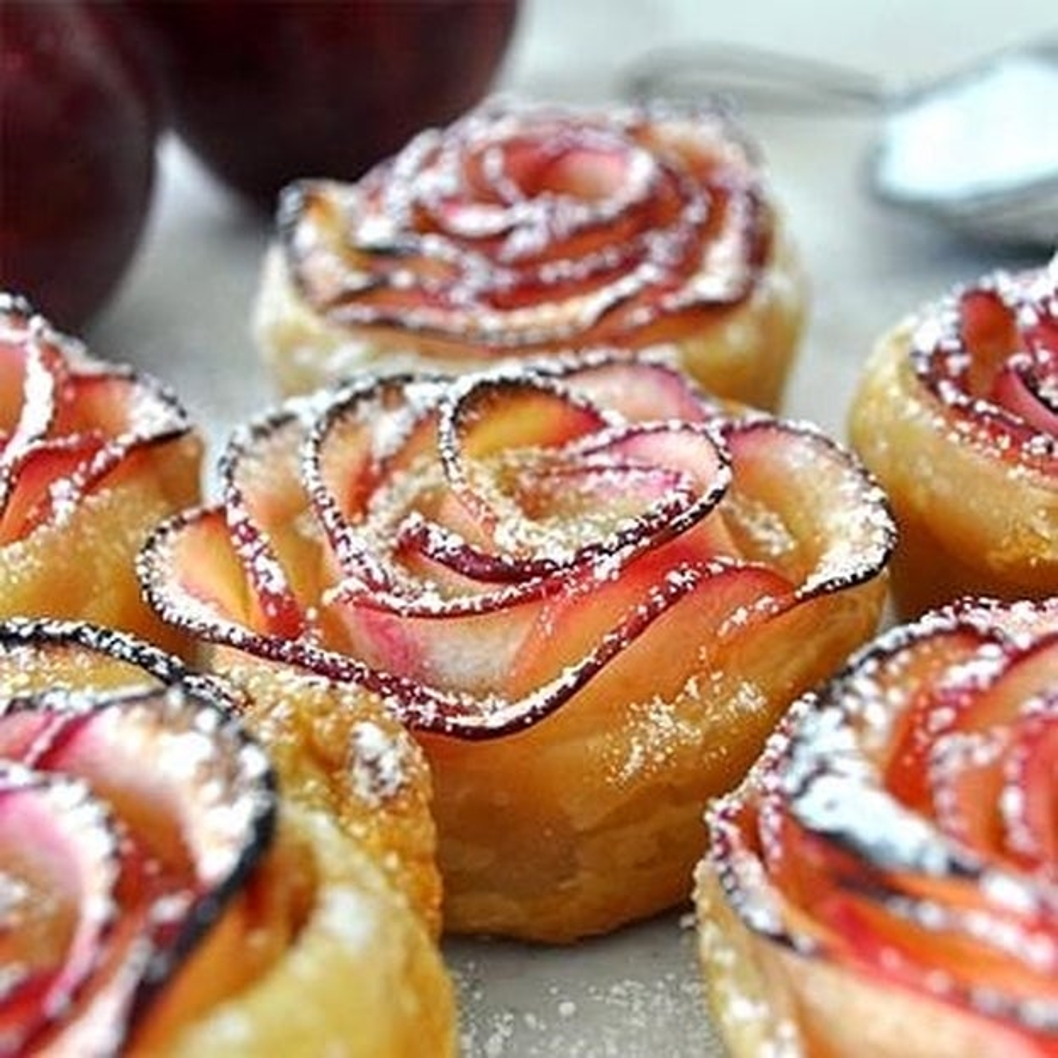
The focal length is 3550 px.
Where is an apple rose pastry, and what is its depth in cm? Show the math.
Position in the image: (545, 604)
Edges: (168, 523), (829, 670)
Apparent size = √((829 − 168)² + (670 − 523)²) = 677 px
True size ≈ 7.0 cm
Distance from the camera = focal length × true size / apparent size = 3550 × 7.0 / 677 = 36.7 cm
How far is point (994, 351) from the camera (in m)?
0.395
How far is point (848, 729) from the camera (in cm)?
33.2
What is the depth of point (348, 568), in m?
0.366
